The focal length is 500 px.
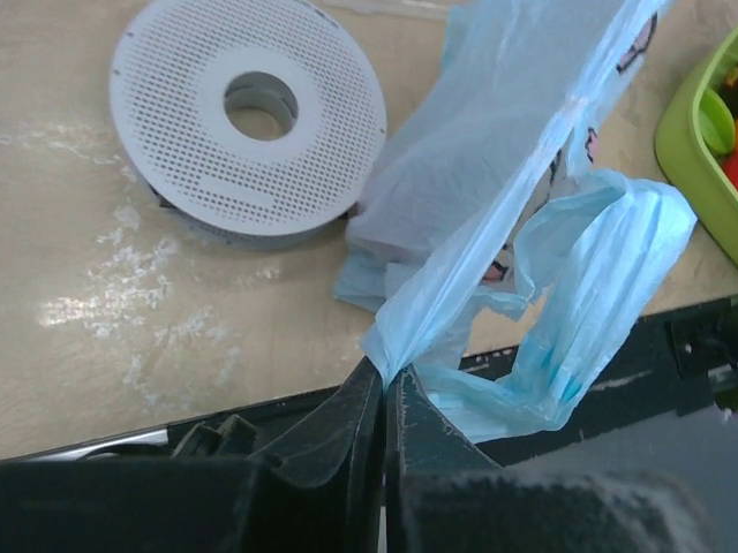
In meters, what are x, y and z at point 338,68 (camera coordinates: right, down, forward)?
(-0.023, -0.167, 0.403)

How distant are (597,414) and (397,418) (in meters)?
0.499

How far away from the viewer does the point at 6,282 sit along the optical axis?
37.5 centimetres

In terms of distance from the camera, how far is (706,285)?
59.8 centimetres

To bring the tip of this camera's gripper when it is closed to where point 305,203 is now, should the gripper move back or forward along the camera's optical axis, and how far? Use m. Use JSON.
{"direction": "forward", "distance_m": 0.232}

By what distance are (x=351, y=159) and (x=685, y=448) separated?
50.8 centimetres

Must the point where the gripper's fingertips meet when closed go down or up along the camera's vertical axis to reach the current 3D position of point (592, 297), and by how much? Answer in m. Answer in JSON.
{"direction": "up", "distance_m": 0.020}

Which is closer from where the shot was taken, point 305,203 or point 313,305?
point 305,203

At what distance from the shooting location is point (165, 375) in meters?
0.399

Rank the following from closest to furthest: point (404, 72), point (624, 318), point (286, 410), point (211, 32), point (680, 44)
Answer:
point (624, 318) → point (211, 32) → point (286, 410) → point (404, 72) → point (680, 44)

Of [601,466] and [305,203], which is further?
[601,466]

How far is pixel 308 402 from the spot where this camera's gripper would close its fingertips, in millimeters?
296

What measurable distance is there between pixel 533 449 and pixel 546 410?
0.394m

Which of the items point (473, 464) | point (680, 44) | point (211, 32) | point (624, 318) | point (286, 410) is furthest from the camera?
point (680, 44)

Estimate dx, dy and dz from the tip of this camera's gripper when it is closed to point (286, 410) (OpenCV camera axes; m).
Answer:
(-0.074, 0.087, 0.272)

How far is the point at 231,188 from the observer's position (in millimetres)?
365

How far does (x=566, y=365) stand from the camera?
126 millimetres

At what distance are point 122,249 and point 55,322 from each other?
6.9 cm

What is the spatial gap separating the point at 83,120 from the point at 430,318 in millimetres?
389

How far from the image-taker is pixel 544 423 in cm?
13.1

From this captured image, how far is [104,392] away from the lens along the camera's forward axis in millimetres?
385

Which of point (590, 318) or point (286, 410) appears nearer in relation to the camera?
point (590, 318)

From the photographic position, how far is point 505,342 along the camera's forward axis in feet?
1.625

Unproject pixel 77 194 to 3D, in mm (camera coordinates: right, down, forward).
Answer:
(-219, -62, 396)

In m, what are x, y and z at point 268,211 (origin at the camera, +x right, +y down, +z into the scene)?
(-0.073, -0.048, 0.372)

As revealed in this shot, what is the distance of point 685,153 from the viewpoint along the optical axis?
1.775 feet

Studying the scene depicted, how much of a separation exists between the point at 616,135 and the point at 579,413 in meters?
0.337
